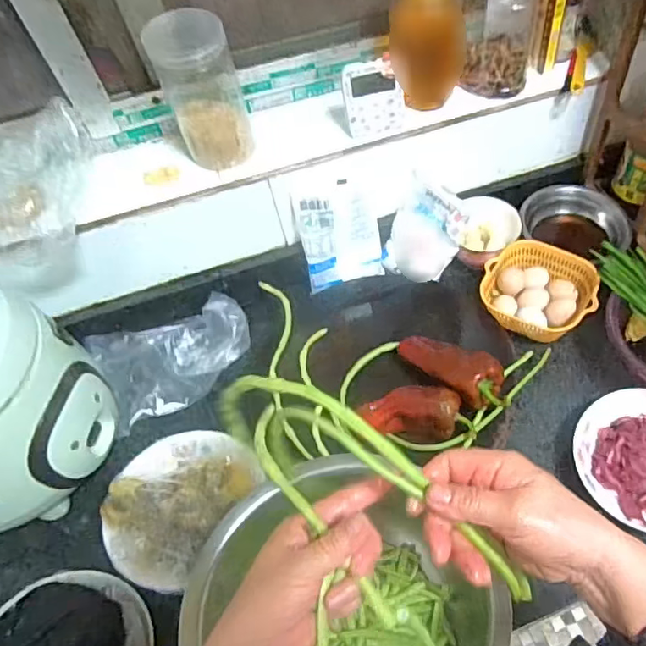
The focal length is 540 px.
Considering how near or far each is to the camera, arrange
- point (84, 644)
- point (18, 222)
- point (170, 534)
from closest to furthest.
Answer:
point (84, 644)
point (170, 534)
point (18, 222)

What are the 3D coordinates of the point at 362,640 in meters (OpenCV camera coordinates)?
(0.040, 0.326, 0.508)

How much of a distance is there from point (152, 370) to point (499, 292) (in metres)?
0.48

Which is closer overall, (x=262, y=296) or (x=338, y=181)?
(x=338, y=181)

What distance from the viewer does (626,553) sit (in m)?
0.29

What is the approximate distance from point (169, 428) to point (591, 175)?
732 mm

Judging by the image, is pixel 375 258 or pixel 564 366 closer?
pixel 564 366

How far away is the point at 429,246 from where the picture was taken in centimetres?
80.3

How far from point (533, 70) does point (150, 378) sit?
2.166 feet

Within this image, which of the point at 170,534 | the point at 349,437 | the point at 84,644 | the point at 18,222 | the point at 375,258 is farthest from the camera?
the point at 375,258

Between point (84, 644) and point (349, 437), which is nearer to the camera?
point (349, 437)

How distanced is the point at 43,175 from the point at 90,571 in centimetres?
43.4

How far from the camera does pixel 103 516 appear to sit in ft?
1.96

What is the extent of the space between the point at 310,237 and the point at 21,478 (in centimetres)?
44.2

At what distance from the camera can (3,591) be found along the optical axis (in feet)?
2.15

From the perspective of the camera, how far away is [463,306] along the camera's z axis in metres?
0.83

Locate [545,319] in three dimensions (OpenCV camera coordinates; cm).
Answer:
(30.9, -0.3, 71.1)

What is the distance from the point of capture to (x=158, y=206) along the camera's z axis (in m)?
0.74

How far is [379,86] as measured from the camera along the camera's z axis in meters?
0.71

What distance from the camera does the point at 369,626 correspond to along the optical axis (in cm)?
51.2

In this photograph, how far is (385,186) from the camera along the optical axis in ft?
2.59

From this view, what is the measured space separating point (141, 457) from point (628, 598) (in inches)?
21.20

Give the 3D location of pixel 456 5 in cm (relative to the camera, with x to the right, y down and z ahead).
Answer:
(16.5, -36.2, 68.1)
